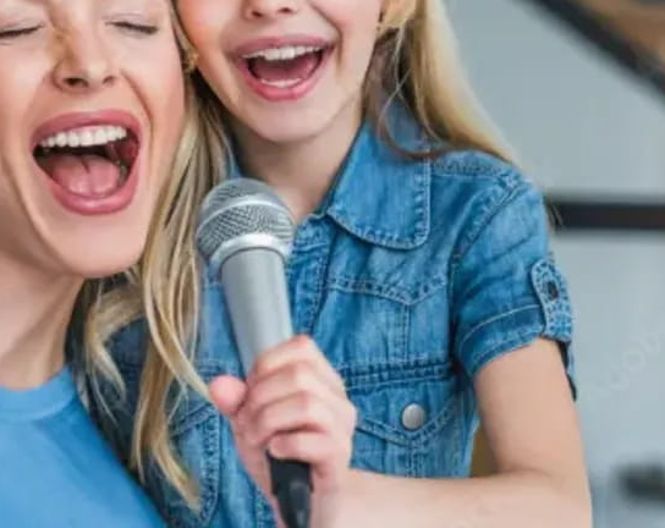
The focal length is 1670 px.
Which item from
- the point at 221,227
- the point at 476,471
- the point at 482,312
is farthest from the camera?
the point at 476,471

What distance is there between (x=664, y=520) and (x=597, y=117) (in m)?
0.93

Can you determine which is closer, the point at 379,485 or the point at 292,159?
the point at 379,485

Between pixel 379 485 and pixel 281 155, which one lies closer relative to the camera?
pixel 379 485

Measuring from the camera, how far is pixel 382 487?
911mm

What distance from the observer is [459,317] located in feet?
3.52

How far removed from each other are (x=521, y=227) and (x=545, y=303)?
0.06 meters

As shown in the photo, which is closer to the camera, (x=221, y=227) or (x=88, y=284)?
(x=221, y=227)

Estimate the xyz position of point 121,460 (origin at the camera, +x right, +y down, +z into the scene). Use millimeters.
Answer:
(-140, 130, 1107)

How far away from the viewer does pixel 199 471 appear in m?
1.09

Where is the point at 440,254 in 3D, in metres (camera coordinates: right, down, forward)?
(0.07, -0.01, 1.08)

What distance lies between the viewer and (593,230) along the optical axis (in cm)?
258

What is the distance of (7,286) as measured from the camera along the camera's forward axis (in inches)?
40.8

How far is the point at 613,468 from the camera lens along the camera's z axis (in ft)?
12.6

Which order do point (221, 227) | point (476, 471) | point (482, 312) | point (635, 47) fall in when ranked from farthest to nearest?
point (635, 47)
point (476, 471)
point (482, 312)
point (221, 227)

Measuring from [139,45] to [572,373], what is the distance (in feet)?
1.14

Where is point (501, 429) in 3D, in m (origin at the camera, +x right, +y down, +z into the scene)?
(0.10, 0.10, 1.02)

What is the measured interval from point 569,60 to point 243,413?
3306mm

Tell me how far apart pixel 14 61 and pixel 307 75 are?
19cm

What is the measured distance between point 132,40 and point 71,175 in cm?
9

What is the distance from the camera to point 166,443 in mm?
1080

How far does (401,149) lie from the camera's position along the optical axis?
112cm

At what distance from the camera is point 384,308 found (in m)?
1.09
